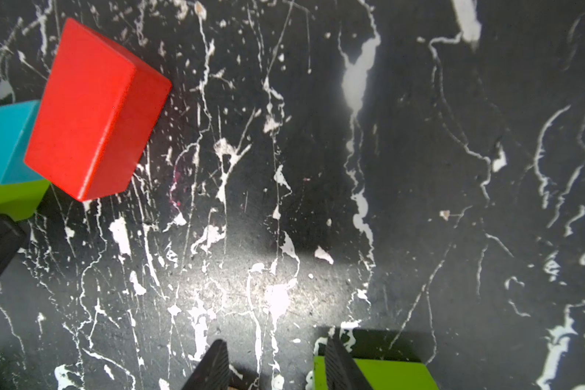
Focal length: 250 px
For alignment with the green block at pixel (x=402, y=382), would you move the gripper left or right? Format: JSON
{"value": "right"}
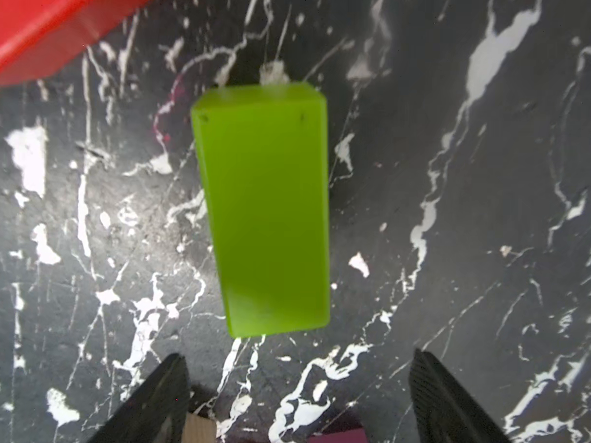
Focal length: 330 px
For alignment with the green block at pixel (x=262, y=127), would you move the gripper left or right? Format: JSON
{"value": "left"}
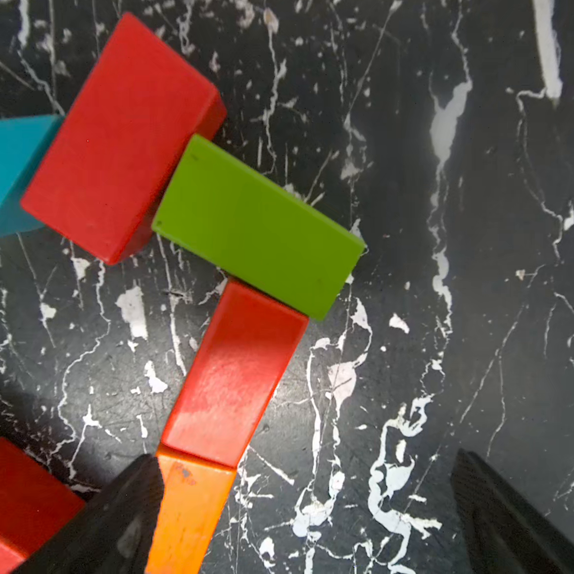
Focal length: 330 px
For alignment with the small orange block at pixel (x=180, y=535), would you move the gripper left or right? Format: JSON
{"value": "left"}
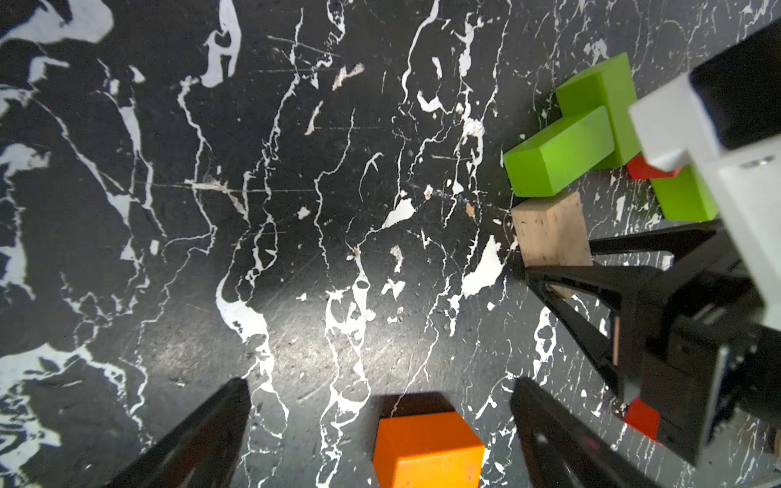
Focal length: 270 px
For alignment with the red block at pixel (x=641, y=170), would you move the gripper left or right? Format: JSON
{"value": "right"}
